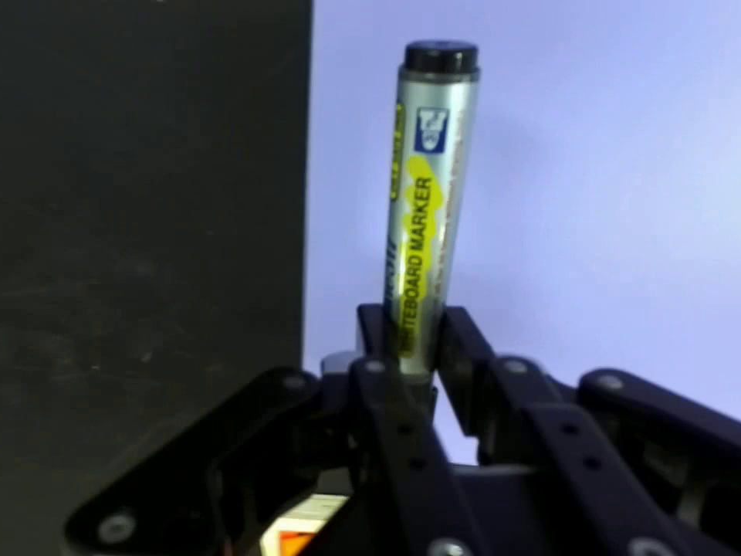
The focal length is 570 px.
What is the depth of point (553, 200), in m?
0.209
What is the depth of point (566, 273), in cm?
22.6
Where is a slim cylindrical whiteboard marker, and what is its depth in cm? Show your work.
Pixel: (427, 208)
Edge pixels: (390, 210), (458, 215)
Size in pixels = sqrt((458 - 390)^2 + (215 - 210)^2) = 68 px
Real size ≈ 1.7 cm
Distance from the camera = focal length * real size / size in pixels = 570 * 1.7 / 68 = 14.2 cm
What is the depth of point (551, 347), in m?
0.246
